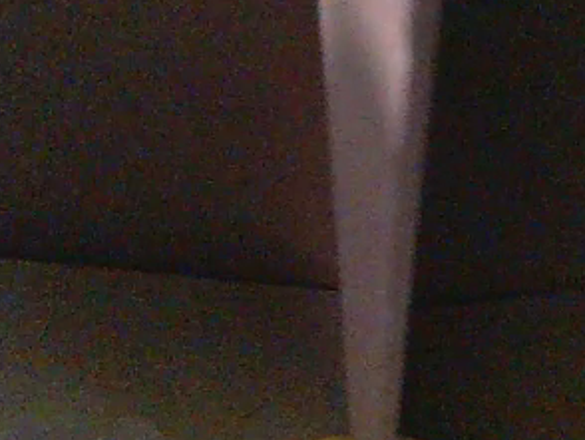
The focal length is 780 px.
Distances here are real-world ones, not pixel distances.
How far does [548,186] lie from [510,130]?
0.036ft

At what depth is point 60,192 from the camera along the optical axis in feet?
0.41

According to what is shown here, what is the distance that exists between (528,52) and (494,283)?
3.6cm

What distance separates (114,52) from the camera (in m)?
0.12

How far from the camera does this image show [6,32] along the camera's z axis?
118 millimetres

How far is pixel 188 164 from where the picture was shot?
12.1 cm

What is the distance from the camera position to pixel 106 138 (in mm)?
122

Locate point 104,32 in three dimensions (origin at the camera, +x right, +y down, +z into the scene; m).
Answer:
(-0.028, -0.028, 0.117)

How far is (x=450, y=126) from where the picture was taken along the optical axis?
0.368 ft

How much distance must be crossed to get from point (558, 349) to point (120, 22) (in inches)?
3.31

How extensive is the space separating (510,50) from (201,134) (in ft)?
0.16

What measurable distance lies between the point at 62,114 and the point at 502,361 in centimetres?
7.8

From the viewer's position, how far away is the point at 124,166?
0.12m

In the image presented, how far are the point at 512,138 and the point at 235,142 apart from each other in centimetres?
4.2

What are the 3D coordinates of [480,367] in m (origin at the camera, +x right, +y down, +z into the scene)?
(0.029, 0.023, 0.120)

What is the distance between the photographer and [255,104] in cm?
11.8

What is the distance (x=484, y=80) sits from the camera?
0.11 m

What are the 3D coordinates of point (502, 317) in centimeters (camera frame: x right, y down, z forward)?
(3.3, 1.5, 12.0)
